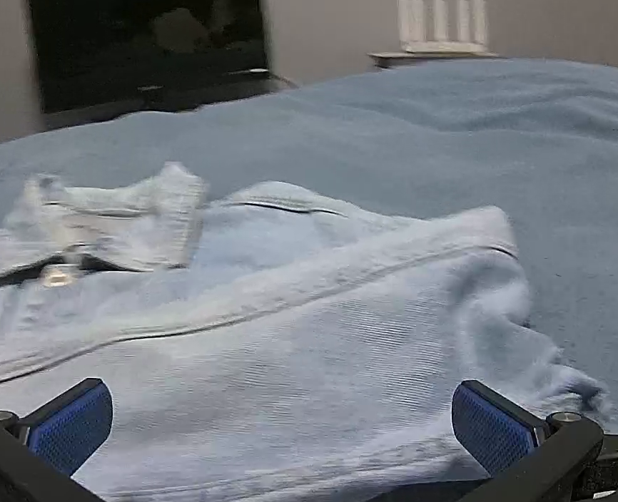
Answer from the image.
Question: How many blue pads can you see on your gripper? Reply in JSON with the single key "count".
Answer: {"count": 2}

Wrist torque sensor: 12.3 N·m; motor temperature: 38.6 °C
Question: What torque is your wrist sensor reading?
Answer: My wrist torque sensor reads 12.3 N·m.

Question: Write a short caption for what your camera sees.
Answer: Light denim garment on a blue-grey bed cover

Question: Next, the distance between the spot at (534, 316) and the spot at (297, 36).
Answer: Approx. 1.70 meters

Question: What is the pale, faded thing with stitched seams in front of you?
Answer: A folded denim garment

